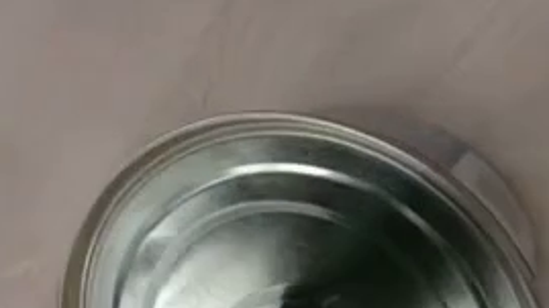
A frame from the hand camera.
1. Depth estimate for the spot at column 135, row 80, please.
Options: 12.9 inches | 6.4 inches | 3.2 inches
6.4 inches
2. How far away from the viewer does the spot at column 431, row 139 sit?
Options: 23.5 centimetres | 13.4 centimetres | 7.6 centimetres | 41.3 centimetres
13.4 centimetres
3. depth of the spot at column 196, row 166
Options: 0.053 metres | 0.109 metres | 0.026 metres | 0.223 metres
0.109 metres
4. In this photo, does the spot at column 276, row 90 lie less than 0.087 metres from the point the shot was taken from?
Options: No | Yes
No
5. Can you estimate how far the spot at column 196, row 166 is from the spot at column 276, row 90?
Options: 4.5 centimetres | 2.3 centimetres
4.5 centimetres
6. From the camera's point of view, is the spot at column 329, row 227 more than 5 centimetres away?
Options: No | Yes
Yes
